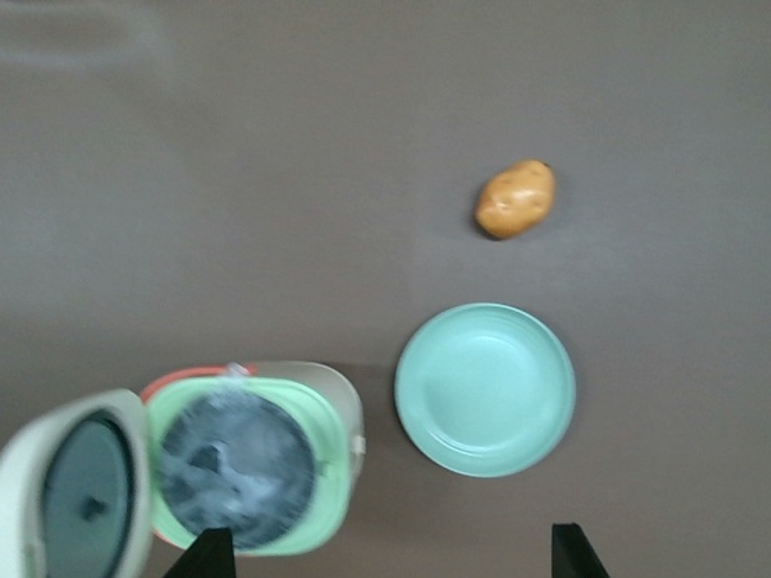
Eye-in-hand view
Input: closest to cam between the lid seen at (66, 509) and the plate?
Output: The lid
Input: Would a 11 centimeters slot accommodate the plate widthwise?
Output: No
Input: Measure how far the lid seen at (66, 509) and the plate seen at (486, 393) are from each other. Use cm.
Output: About 41.1 centimeters
